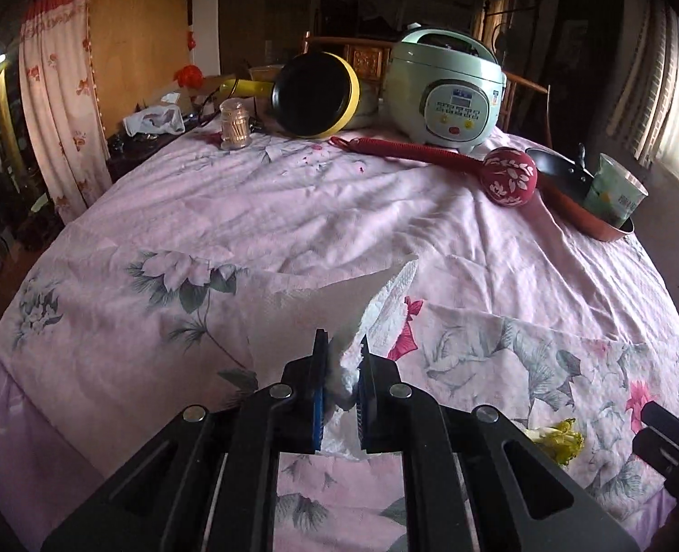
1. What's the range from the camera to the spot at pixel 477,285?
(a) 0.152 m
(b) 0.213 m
(b)
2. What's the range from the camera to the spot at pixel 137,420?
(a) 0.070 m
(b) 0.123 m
(b)
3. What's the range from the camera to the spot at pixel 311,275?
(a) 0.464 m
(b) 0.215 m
(b)
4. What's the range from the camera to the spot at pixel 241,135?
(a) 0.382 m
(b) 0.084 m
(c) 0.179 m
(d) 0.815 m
(a)
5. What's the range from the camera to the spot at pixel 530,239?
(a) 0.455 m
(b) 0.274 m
(b)
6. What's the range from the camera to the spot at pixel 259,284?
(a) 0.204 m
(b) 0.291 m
(a)
